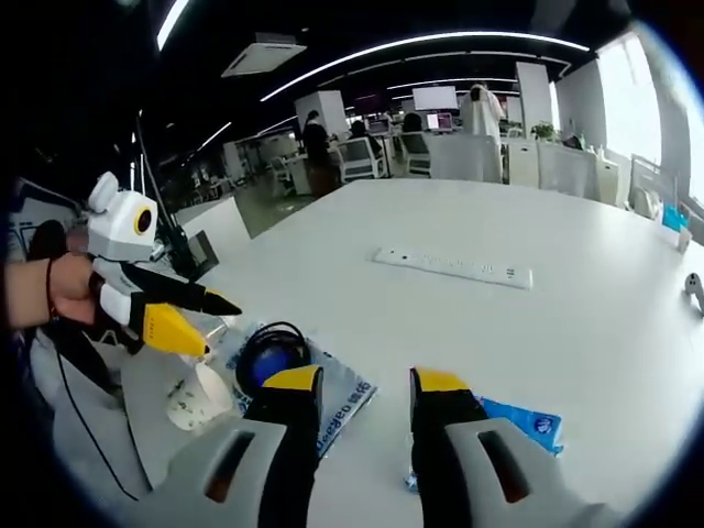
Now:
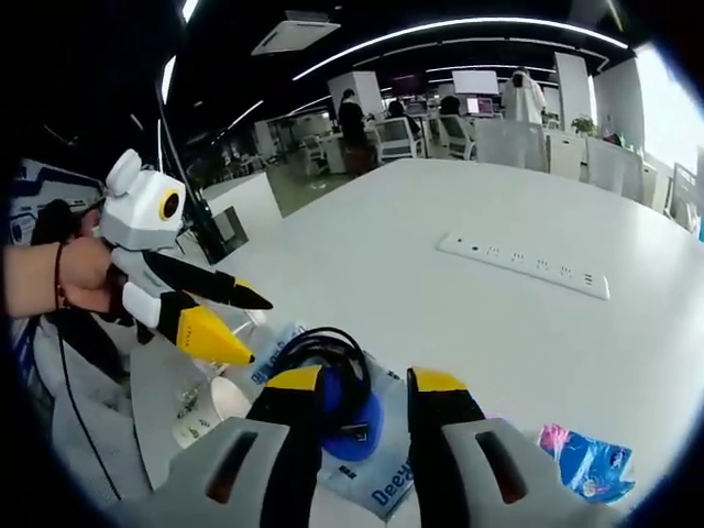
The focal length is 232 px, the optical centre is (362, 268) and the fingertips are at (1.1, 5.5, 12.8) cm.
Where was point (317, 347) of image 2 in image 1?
[273, 338]
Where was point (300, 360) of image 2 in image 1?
[262, 350]
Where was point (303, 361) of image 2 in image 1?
[263, 351]
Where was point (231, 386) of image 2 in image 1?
[210, 372]
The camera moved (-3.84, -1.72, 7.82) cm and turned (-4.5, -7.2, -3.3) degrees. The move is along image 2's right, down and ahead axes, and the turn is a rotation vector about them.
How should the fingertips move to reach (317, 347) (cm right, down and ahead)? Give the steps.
Same point in image 1: (273, 338)
Lens distortion: too large to triangulate
Depth ≈ 23.2 cm
Right of the camera ≈ -4.8 cm
Down from the camera ≈ 8.3 cm
From the fingertips = (right, down, depth) - fingertips = (-4.8, 8.3, 23.2) - (1.1, 5.5, 12.8) = (-5.9, 2.8, 10.4) cm
If I closed now, would that point be between the fingertips? no
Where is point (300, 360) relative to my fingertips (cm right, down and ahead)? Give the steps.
Same point in image 1: (262, 350)
Lens distortion: too large to triangulate
Depth ≈ 22.7 cm
Right of the camera ≈ -6.5 cm
Down from the camera ≈ 9.8 cm
From the fingertips = (right, down, depth) - fingertips = (-6.5, 9.8, 22.7) - (1.1, 5.5, 12.8) = (-7.6, 4.3, 9.9) cm
If I closed now, would that point be between the fingertips? no
